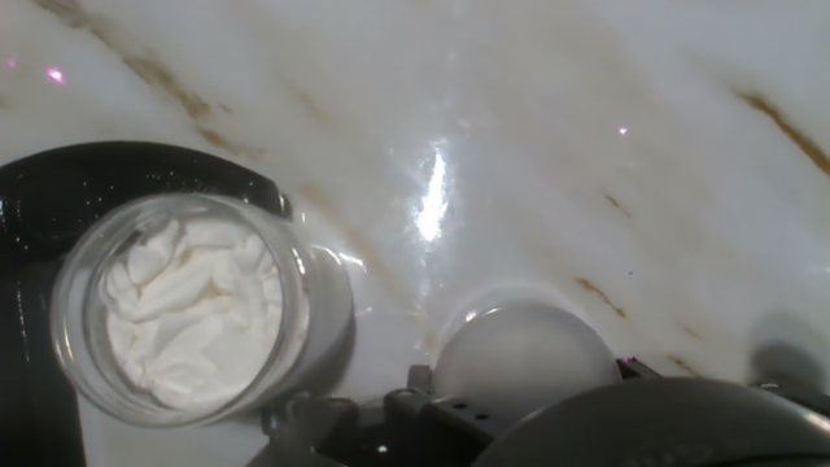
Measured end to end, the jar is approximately 10 cm.
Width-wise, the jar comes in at 6 cm.
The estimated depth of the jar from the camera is 18 cm.
